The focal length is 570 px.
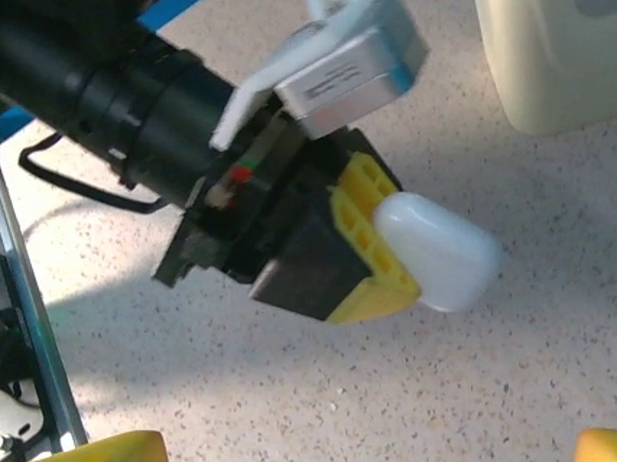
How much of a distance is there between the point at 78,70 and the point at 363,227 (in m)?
0.124

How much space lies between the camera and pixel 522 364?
324mm

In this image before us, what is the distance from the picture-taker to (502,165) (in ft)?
1.297

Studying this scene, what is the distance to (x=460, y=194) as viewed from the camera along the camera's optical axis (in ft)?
1.302

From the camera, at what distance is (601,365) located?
307 mm

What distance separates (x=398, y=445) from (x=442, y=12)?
0.365 m

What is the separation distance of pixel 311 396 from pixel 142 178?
0.195 m

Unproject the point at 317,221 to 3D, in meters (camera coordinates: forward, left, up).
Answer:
(0.209, -0.004, 0.003)

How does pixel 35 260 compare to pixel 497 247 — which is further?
pixel 35 260

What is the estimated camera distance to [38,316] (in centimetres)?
49.0

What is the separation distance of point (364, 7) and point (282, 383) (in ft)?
0.857

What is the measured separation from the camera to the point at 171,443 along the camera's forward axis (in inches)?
15.25

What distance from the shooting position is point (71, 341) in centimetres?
46.6

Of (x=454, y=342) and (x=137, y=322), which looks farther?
(x=137, y=322)

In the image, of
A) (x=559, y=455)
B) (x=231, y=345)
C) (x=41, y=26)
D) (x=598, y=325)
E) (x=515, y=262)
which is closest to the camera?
(x=41, y=26)

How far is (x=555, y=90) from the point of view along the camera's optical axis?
352 millimetres

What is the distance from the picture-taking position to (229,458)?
0.366 m

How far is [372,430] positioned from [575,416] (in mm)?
119

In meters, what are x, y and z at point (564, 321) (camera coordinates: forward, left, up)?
(0.327, -0.154, -0.055)

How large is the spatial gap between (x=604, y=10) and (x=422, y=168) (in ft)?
0.527

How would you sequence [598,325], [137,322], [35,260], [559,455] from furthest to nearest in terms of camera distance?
1. [35,260]
2. [137,322]
3. [598,325]
4. [559,455]

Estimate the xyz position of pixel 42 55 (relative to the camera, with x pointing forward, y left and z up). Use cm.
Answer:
(22.4, 9.9, 6.6)

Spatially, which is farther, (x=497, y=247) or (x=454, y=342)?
(x=454, y=342)
